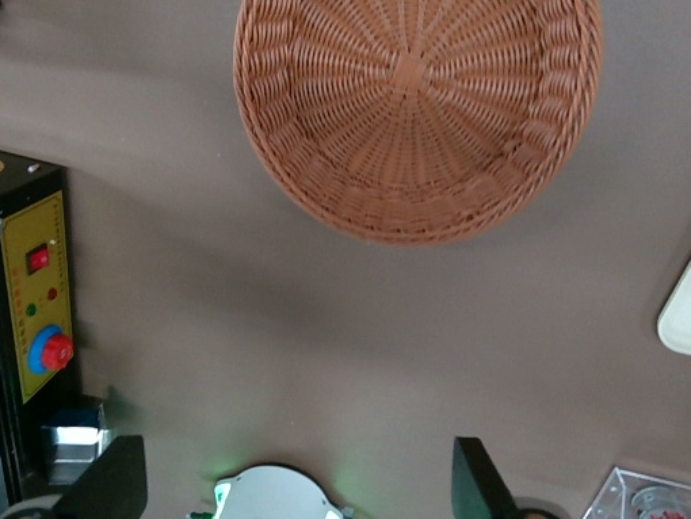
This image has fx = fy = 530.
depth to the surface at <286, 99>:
49.1 centimeters.
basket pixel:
<417, 79>
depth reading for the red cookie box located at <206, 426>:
Not found.
